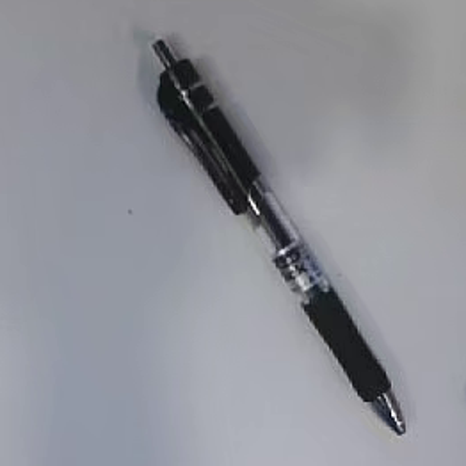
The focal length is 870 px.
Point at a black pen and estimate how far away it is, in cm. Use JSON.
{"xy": [185, 100], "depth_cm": 26.9}
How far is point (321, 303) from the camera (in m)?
0.279
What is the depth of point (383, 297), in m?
0.289
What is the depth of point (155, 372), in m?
0.291
